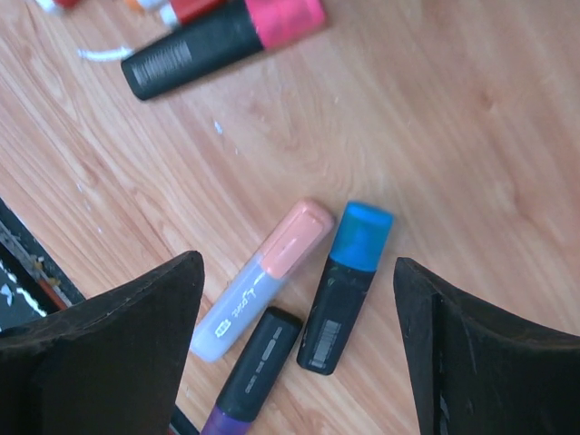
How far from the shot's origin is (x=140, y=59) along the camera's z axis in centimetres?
19.9

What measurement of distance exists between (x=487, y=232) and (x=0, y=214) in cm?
29.5

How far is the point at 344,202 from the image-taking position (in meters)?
0.215

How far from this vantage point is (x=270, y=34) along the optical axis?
0.606 ft

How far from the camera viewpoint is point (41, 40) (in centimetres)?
21.7

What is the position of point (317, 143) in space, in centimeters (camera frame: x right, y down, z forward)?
(1.5, -4.0, 20.9)

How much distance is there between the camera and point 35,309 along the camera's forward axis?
263 millimetres

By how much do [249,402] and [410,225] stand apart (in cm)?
14.4

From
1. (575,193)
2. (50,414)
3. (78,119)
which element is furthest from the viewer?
(78,119)

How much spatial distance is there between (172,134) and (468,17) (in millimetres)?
164

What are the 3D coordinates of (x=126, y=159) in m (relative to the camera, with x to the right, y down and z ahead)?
(-0.093, -0.033, 0.227)

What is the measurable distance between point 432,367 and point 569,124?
0.164 m

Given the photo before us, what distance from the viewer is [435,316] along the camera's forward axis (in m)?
0.094

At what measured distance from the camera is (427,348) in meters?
0.101

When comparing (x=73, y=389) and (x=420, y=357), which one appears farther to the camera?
(x=420, y=357)

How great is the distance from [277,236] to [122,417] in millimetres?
130

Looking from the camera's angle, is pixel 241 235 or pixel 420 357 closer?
pixel 420 357

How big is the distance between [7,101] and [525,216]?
0.971 ft

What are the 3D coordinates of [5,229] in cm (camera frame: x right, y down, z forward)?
(-18.0, 0.7, 25.6)

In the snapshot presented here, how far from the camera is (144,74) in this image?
200 millimetres

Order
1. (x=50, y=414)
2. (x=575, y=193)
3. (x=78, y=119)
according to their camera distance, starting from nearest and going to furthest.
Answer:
(x=50, y=414)
(x=575, y=193)
(x=78, y=119)

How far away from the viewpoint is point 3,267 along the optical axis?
0.258 meters

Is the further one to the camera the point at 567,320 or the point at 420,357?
the point at 567,320
